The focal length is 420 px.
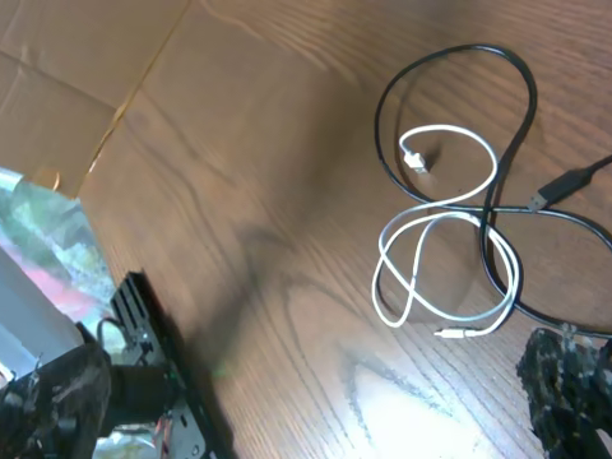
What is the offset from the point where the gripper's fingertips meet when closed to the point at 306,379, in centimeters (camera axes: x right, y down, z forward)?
(0.1, 10.9, 30.0)

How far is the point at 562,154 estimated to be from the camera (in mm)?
310

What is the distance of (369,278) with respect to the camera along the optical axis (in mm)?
383

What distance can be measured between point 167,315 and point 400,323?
337 mm

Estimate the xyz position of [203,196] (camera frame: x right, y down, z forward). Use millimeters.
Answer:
(-143, -46, 578)

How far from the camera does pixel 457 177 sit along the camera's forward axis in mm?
356

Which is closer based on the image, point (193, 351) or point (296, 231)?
point (296, 231)

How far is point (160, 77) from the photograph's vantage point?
76.6 centimetres

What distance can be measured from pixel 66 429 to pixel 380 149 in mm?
372

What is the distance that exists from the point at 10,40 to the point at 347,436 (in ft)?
2.56

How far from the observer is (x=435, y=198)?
364mm

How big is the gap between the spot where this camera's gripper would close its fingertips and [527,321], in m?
0.26

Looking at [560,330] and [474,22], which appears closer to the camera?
[560,330]

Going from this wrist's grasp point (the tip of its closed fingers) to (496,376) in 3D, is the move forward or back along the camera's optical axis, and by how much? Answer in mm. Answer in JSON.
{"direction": "forward", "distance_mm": 203}

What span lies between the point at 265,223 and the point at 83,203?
528mm

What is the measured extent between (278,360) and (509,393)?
8.53 inches

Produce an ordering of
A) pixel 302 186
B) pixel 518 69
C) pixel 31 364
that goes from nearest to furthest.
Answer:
pixel 31 364
pixel 518 69
pixel 302 186

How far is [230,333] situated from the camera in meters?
0.47

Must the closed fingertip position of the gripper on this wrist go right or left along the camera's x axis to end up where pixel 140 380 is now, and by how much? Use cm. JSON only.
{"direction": "left", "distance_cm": 17.4}

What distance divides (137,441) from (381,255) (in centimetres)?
31.8

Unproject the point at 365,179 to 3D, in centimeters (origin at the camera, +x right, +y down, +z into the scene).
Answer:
(6.0, -5.1, 41.6)

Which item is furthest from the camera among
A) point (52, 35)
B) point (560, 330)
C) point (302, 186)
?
point (52, 35)

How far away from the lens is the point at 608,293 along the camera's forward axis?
10.66 inches

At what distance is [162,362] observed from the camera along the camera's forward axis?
48.7 cm

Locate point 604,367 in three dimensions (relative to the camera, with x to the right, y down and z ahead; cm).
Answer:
(5.2, 2.4, 7.2)

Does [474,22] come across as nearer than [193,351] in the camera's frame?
Yes

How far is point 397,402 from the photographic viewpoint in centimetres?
33.7
